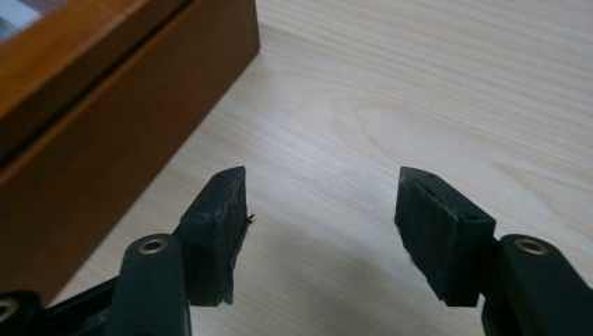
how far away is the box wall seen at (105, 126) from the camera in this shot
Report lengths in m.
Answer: 0.101 m
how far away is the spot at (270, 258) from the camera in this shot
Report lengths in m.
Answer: 0.121 m
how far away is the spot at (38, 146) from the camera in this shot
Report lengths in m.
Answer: 0.084 m
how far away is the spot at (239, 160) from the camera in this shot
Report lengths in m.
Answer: 0.142 m
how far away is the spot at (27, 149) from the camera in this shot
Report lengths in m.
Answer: 0.083 m
